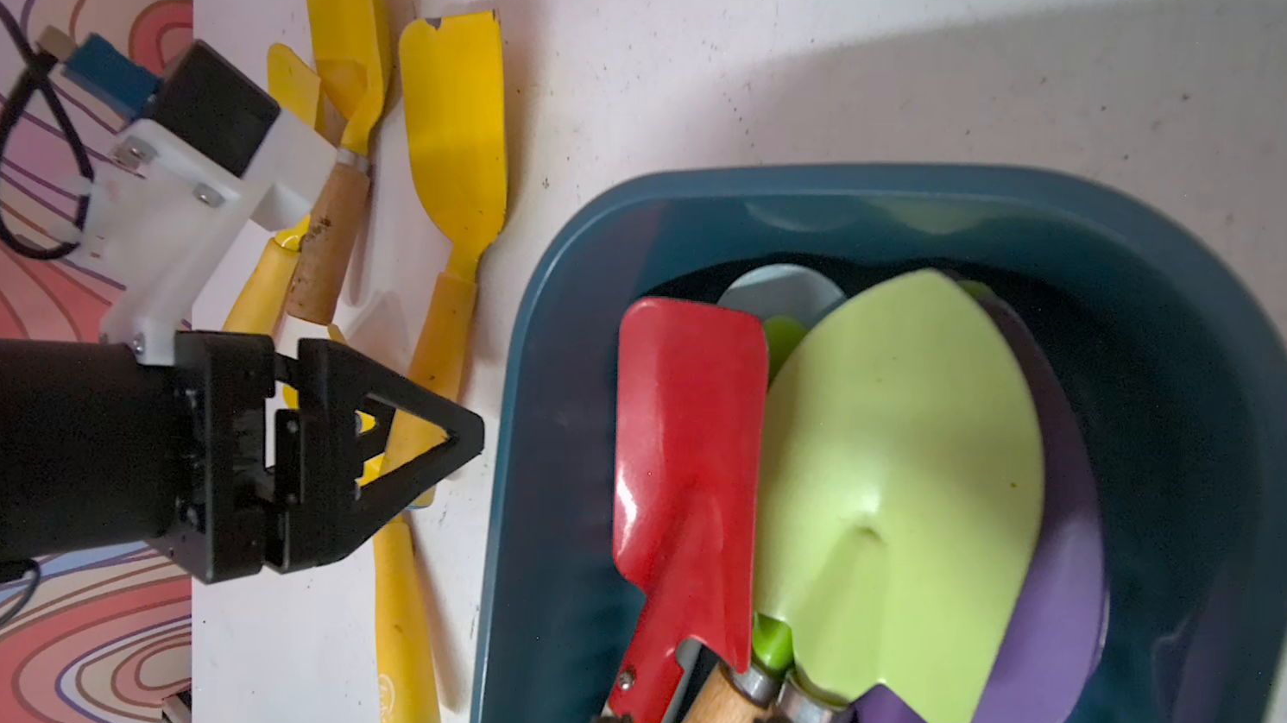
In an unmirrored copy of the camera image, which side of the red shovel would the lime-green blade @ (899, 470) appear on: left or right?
right
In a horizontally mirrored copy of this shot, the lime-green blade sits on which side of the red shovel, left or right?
left
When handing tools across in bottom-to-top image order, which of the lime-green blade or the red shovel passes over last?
the red shovel
